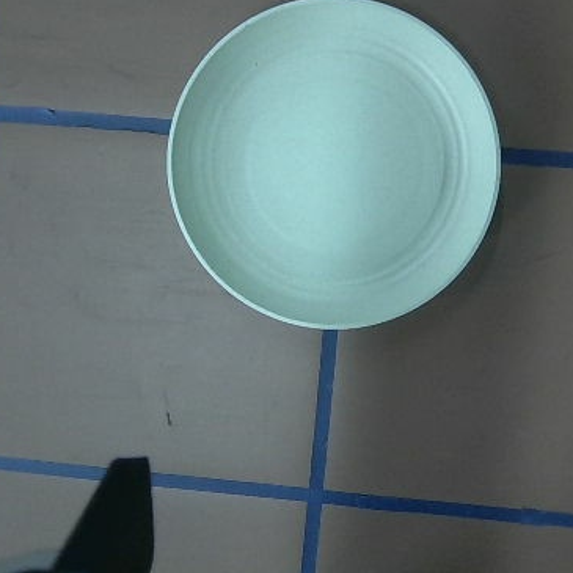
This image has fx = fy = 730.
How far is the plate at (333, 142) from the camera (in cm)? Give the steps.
Real size ≈ 20.0 cm
Edges: (168, 163), (500, 163)
Size in the image = 500 - 168 = 332 px
Distance = focal length * real size / size in the image = 730 * 20.0 / 332 = 44.0 cm
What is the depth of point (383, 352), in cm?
47.7
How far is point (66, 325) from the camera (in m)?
0.49
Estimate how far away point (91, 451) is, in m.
0.50
